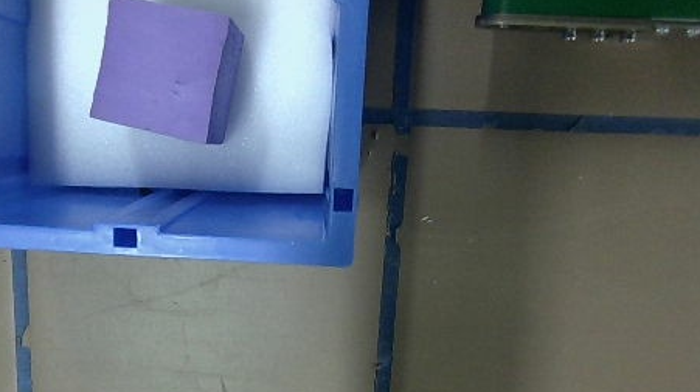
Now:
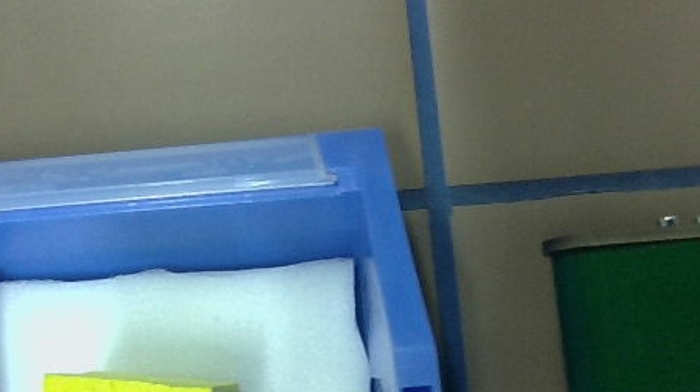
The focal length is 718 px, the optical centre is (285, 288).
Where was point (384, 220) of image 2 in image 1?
out of view
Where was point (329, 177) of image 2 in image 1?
out of view
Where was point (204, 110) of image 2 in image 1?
out of view
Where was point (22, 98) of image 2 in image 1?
out of view
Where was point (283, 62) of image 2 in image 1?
out of view
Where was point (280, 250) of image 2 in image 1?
out of view
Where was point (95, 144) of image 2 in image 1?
out of view
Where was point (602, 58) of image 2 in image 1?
out of view
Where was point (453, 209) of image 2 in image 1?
out of view
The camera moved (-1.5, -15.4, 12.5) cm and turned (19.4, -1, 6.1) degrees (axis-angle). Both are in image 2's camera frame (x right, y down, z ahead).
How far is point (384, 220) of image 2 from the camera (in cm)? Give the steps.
Same point in image 1: out of view, so can't triangulate
Estimated depth ≈ 24.9 cm
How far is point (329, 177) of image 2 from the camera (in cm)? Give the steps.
Same point in image 1: out of view, so can't triangulate
Estimated depth ≈ 27.5 cm
